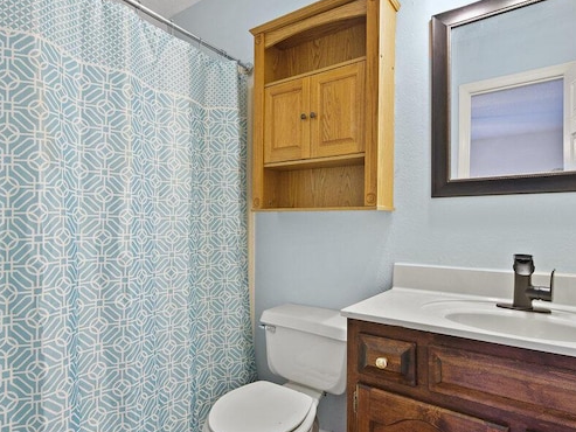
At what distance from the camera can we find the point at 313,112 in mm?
1541

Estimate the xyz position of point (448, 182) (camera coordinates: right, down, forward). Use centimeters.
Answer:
(64, -13, 137)

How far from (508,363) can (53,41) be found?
169 cm

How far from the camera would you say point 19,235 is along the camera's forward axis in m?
1.10

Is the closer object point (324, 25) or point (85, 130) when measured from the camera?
point (85, 130)

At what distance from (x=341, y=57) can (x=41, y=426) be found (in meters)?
1.87

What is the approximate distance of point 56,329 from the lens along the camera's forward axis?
3.75 ft

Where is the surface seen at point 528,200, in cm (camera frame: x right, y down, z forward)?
(86, -6, 122)

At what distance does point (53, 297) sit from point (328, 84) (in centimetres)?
133

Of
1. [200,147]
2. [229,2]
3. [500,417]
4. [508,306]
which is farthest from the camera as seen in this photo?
[229,2]

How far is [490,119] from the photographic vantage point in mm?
1294

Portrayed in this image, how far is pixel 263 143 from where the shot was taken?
5.62 feet

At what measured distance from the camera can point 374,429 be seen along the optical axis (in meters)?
1.04

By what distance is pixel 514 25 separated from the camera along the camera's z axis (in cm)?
126

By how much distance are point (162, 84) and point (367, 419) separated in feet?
5.16

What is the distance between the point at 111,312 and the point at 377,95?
53.6 inches

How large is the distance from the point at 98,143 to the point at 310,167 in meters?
0.94

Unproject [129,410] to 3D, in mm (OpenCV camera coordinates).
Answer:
(-637, 781, 1369)

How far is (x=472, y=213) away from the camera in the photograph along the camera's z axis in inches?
52.1

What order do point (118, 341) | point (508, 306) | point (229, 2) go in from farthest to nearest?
point (229, 2), point (118, 341), point (508, 306)

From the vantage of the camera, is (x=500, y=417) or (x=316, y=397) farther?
(x=316, y=397)

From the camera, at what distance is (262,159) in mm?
1716

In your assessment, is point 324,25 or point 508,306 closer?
point 508,306
